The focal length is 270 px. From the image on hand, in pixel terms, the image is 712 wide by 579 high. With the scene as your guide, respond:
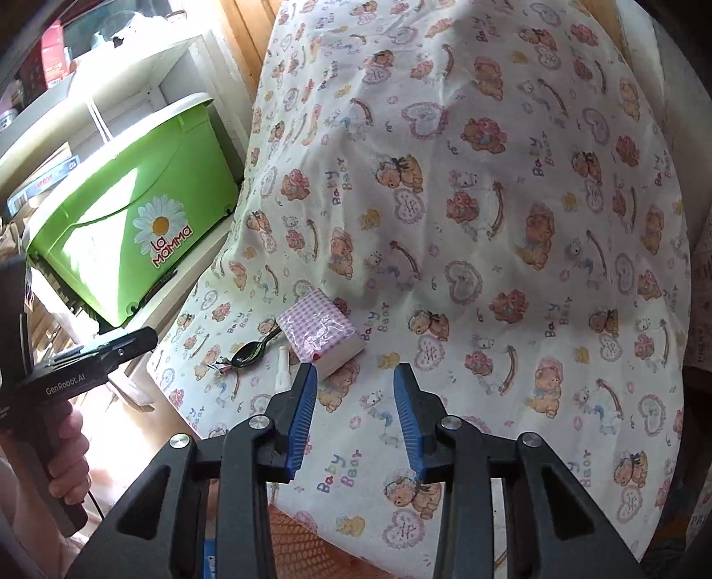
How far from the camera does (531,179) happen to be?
146mm

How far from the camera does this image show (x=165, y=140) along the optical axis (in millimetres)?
333

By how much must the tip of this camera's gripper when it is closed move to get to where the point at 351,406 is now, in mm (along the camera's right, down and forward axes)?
(-4, 45, 69)

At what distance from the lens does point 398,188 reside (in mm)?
191

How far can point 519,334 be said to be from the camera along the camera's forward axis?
7.57 inches

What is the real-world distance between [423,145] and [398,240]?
0.08 meters

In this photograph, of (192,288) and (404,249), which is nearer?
(404,249)

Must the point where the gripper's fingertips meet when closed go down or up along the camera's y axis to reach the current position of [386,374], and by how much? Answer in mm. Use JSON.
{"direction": "down", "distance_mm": 22}

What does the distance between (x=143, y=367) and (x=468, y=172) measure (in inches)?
20.92

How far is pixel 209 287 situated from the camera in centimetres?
37.1

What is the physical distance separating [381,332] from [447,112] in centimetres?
18.6

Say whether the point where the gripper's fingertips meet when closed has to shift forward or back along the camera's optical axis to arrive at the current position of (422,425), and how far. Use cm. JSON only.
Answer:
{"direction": "back", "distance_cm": 5.3}

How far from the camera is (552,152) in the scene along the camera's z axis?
5.57 inches

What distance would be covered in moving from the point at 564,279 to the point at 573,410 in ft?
0.32

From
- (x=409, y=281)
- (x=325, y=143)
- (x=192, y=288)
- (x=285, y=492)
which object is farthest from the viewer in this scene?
(x=192, y=288)

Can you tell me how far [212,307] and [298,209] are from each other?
0.654 ft

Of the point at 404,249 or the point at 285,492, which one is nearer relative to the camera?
the point at 285,492

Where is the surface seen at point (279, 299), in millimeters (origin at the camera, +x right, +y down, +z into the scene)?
(-88, -1, 306)

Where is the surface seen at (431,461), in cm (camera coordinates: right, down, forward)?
(2.1, 4.5, 6.5)

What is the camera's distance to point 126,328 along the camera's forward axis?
36.9cm

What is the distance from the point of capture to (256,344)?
265 mm

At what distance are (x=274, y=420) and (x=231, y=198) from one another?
56.0 cm

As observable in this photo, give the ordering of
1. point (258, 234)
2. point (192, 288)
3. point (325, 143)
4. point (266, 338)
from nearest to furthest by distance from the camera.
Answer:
point (325, 143) → point (266, 338) → point (258, 234) → point (192, 288)

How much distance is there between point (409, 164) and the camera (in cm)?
17.4

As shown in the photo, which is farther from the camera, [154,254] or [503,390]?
[154,254]

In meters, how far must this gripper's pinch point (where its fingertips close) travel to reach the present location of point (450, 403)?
0.09

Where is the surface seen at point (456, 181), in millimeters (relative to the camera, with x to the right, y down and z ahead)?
(69, -81, 166)
